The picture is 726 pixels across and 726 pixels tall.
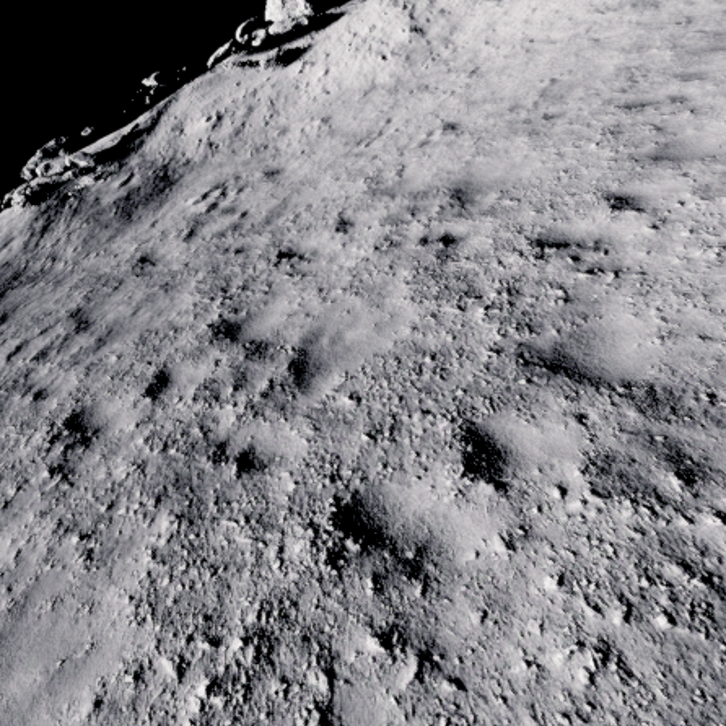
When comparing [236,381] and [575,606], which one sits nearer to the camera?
[575,606]

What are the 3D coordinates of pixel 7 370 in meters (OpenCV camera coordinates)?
(-5.54, 0.14, 7.97)

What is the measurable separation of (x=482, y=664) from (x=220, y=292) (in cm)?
678

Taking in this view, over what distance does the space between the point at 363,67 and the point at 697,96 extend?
12.1m

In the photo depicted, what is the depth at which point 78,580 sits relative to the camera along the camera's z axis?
12.5ft

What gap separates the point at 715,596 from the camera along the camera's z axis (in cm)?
256

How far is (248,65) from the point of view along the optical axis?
2163 cm

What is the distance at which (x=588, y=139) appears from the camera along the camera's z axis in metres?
8.21

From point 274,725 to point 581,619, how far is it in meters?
1.72

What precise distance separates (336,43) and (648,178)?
662 inches

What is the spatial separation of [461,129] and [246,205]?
469 cm

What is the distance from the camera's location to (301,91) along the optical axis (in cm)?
1840

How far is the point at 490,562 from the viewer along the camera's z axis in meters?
3.04

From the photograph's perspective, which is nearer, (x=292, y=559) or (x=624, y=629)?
(x=624, y=629)

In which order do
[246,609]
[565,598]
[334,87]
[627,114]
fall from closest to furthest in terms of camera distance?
[565,598] → [246,609] → [627,114] → [334,87]

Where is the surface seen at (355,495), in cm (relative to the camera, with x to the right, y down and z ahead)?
(-6, 100, 379)

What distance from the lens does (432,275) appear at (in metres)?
6.40

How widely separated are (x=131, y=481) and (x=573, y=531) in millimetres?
3803

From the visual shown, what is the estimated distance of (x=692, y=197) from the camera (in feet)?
19.4

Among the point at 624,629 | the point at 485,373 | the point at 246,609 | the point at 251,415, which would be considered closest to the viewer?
the point at 624,629

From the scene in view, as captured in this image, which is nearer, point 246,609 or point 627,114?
point 246,609

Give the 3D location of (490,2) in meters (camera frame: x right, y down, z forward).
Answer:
(4.02, -11.32, 18.06)

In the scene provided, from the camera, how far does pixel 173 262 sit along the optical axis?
33.5 feet
